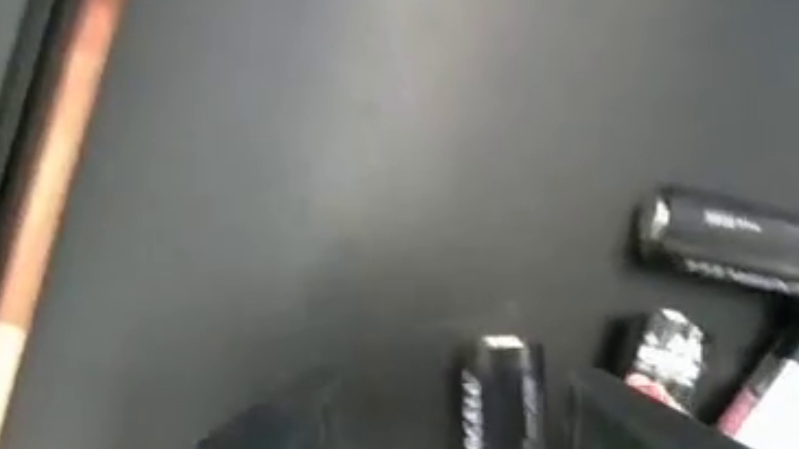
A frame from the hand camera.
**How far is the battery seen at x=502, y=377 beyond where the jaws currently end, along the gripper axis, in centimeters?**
about 0.8 centimeters

